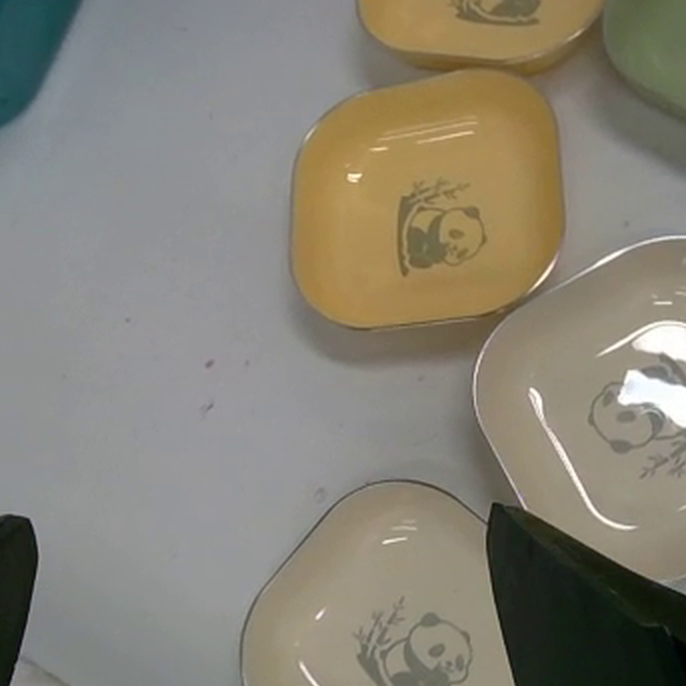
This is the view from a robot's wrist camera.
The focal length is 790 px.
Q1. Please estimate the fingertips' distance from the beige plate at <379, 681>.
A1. roughly 269 mm

